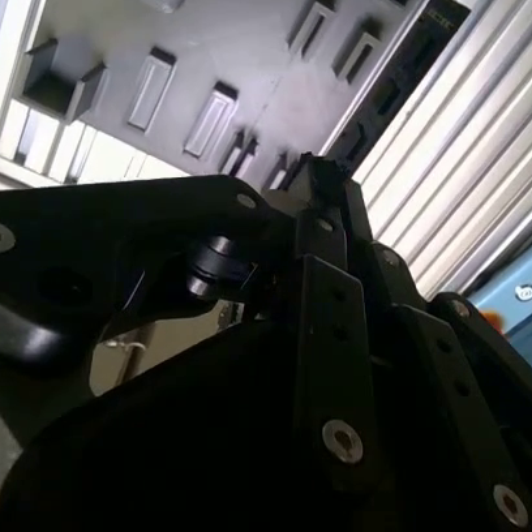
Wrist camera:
the ram at (406,71) longest visible dimension = 5.5 centimeters
the plate at (248,9) to the ram at (406,71) dist = 22.1 centimeters
front-most of the ram at (406,71), the plate at (248,9) = The ram
